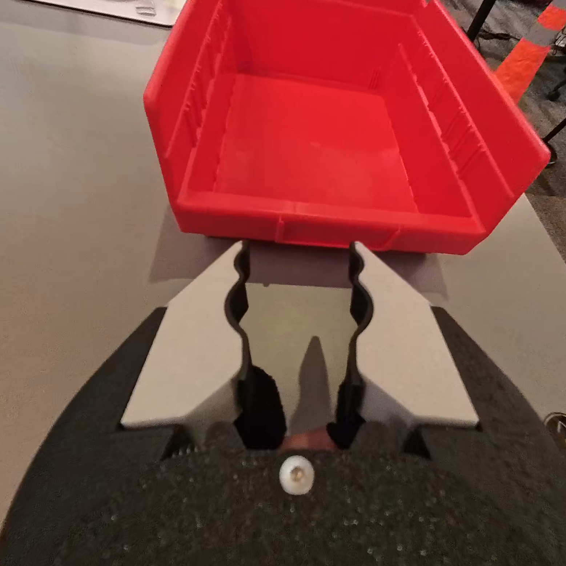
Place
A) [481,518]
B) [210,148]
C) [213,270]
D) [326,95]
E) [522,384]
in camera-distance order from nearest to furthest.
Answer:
[481,518] → [213,270] → [522,384] → [210,148] → [326,95]

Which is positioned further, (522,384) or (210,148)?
(210,148)

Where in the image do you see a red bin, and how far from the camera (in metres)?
(440, 113), 0.242 metres

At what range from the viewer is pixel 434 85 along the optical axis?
251 mm

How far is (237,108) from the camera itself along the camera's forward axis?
1.017 ft

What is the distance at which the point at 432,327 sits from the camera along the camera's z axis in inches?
3.23

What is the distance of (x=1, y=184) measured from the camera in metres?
0.233

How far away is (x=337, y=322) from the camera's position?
20.3cm

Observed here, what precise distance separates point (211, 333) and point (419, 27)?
382 millimetres

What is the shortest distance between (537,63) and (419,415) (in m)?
1.916

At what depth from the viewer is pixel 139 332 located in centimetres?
8.7

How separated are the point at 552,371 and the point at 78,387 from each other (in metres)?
0.305

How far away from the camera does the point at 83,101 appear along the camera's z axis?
0.293 metres

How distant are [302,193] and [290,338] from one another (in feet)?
0.443

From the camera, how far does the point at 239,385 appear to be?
7.2 centimetres

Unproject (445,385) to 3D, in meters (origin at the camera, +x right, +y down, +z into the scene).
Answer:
(0.038, 0.024, 0.067)

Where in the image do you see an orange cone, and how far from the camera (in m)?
(554,19), 1.103 m

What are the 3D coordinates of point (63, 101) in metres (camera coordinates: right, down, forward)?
(-0.208, -0.175, 0.290)
